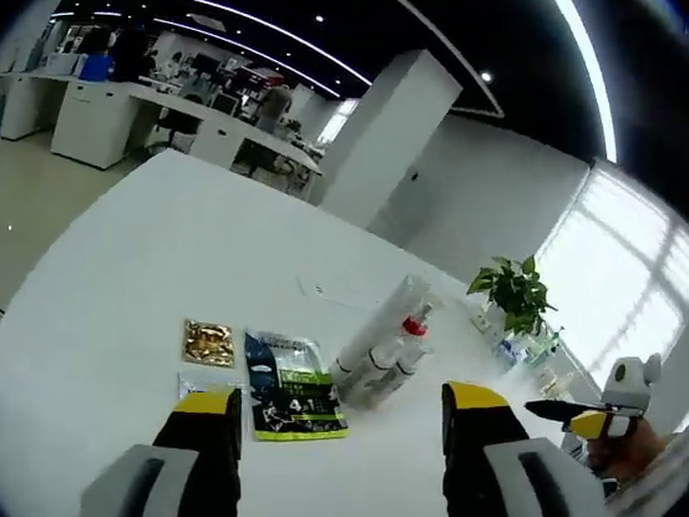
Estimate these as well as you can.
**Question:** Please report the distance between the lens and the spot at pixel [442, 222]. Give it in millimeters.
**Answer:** Maybe 2961 millimeters.

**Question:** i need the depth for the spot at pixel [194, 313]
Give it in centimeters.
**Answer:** Its depth is about 29.3 centimeters.

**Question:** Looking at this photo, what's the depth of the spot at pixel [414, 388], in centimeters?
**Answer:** The spot at pixel [414, 388] sits about 41.8 centimeters away.

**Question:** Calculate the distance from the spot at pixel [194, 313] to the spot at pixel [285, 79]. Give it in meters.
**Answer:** Approximately 6.194 meters.

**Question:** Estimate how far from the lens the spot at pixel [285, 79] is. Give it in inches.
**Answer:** The spot at pixel [285, 79] sits about 189.0 inches away.

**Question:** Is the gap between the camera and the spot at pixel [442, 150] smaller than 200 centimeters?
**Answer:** No.

